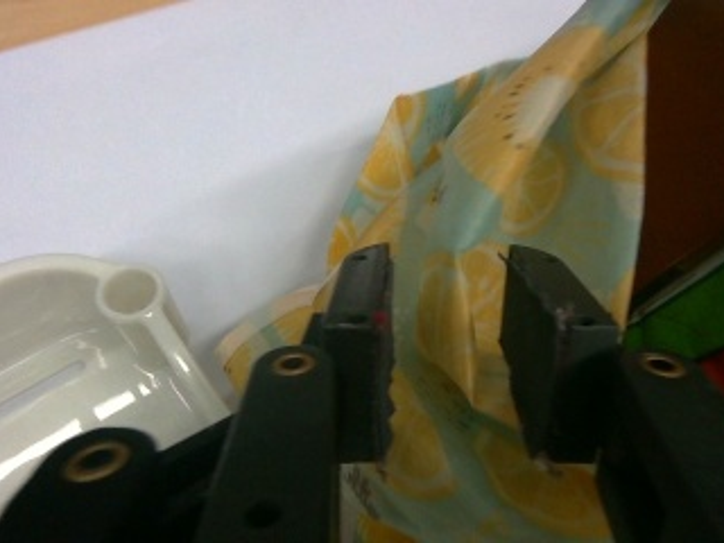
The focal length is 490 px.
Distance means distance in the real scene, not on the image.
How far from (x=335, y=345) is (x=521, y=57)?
9.50 inches

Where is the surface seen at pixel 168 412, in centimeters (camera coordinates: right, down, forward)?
(-5.7, 4.2, 15.1)

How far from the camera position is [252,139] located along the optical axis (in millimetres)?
211

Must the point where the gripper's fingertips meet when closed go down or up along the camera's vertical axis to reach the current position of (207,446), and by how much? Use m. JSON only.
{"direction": "down", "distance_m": 0.022}

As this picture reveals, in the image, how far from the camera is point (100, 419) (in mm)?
149

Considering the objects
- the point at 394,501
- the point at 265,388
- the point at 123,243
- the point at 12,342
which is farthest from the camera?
the point at 123,243

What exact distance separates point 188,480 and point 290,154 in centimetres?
16.2

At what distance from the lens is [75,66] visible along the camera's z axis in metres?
0.219

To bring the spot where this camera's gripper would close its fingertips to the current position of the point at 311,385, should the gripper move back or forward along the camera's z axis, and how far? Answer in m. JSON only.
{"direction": "back", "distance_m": 0.042}

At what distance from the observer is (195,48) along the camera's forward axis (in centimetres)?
23.3

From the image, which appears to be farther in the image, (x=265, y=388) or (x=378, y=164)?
(x=378, y=164)

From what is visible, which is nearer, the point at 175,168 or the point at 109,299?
the point at 109,299

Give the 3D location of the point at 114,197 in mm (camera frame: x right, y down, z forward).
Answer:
(-92, -27, 191)

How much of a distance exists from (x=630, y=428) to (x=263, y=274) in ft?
0.459

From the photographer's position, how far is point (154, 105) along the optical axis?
0.214 m

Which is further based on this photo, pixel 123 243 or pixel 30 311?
pixel 123 243

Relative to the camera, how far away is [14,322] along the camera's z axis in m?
0.141

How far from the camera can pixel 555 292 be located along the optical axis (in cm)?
8.1

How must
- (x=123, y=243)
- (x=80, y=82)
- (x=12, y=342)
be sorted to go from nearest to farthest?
(x=12, y=342) < (x=123, y=243) < (x=80, y=82)

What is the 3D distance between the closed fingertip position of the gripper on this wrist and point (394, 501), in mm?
58

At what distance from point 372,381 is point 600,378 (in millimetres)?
35

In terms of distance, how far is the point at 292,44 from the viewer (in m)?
0.243

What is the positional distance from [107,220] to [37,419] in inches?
2.83

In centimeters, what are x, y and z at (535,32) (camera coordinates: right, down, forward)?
(9.9, -13.7, 27.3)

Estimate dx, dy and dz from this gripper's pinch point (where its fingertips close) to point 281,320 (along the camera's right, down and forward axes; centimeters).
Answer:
(-4.4, 1.3, 4.7)

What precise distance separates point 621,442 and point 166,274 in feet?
0.508

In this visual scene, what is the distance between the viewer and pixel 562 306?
7.6 cm
